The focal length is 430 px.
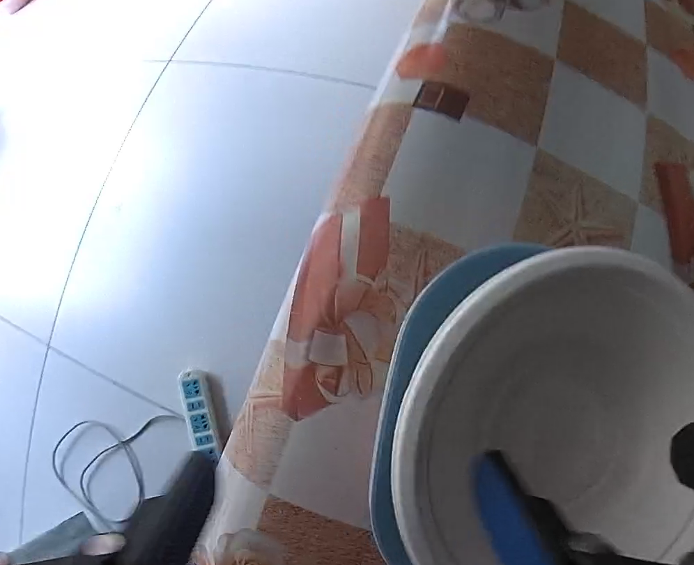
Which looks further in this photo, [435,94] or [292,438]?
[435,94]

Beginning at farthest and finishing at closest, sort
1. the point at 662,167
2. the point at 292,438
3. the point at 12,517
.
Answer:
the point at 12,517, the point at 662,167, the point at 292,438

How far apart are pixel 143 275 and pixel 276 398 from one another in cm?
72.5

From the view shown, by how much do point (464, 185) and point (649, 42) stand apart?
206mm

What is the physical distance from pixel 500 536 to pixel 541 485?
62 millimetres

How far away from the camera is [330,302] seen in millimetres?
195

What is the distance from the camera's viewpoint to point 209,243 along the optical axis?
79.3 centimetres

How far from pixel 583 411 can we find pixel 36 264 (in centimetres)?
110.1

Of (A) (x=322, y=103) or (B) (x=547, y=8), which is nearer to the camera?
(B) (x=547, y=8)

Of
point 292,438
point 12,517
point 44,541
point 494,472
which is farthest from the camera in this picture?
point 12,517

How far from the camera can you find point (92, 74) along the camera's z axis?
36.72 inches

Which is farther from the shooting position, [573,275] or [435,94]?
[435,94]

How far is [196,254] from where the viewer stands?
2.599 feet

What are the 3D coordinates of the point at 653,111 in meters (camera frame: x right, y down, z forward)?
(0.192, -0.118, 0.206)

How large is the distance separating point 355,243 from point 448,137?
0.074m

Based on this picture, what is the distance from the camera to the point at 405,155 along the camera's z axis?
20.8 cm

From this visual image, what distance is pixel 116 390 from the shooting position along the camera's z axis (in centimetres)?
76.3

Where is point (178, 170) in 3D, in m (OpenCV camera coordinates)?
(-0.348, -0.243, 0.832)

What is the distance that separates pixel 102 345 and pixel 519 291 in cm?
88.3

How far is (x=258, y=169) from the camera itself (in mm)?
808

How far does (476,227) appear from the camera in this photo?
0.651ft

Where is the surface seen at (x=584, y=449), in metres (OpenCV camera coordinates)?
(0.089, 0.059, 0.132)

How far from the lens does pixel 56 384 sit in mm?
783
